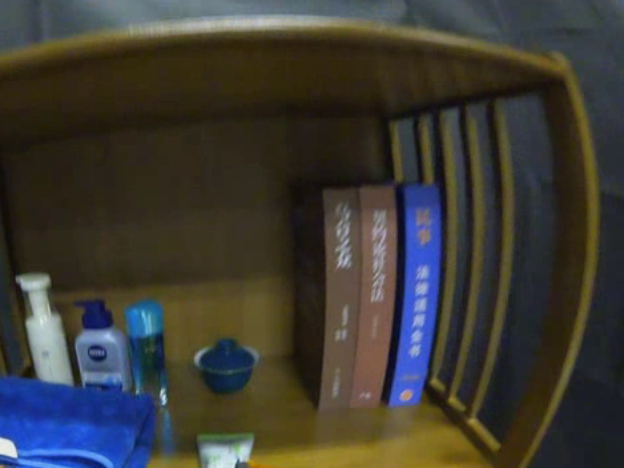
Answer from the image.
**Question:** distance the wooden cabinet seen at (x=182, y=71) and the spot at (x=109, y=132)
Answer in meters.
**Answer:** 0.285

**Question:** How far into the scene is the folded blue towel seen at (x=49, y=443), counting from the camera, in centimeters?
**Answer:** 26.1

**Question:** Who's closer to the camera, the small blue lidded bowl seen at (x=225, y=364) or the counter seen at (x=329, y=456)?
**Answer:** counter

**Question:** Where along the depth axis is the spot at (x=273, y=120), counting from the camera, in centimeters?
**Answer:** 56.9

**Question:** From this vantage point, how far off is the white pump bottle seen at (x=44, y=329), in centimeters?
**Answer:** 39.7

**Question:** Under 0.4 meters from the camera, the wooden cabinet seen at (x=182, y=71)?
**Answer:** yes

